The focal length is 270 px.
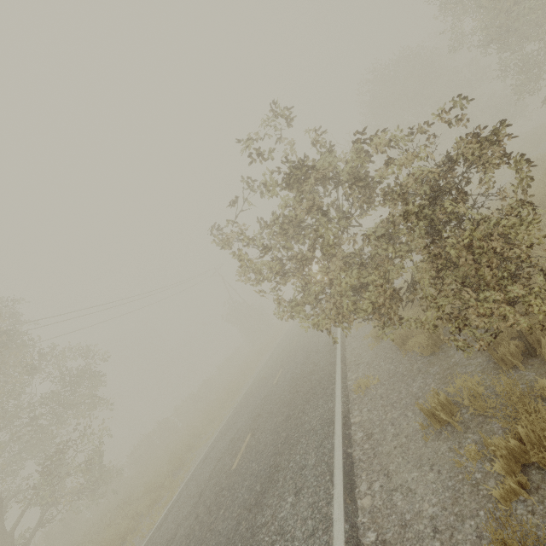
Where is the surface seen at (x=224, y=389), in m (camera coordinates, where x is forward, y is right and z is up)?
(20.67, -3.65, -8.82)

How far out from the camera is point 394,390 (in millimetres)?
5891

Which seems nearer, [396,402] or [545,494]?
[545,494]

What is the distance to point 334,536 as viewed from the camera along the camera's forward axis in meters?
3.70

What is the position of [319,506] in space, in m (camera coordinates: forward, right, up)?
(4.33, 0.74, -3.70)

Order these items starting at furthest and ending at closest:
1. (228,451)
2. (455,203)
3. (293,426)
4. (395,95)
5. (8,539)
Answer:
(395,95), (8,539), (228,451), (293,426), (455,203)

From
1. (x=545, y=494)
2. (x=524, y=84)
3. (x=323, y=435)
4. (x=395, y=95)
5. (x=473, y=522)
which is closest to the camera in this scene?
(x=545, y=494)

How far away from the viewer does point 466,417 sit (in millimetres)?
4023

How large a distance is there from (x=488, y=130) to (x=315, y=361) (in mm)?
28291

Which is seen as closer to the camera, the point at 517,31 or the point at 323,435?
the point at 323,435

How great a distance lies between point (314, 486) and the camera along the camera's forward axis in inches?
189

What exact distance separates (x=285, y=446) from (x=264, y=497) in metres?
1.34

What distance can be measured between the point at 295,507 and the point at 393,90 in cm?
3194

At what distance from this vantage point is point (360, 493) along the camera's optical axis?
4.16m

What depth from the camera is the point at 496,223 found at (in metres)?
3.45

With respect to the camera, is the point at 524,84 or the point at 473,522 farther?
the point at 524,84

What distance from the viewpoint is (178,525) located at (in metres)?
7.16

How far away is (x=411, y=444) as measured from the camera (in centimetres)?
432

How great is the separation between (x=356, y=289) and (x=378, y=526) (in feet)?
13.2

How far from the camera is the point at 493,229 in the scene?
3836 millimetres

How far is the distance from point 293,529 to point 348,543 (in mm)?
1120

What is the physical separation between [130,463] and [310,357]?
63.2ft

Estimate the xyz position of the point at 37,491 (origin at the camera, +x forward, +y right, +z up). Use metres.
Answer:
(10.29, -8.89, -8.25)
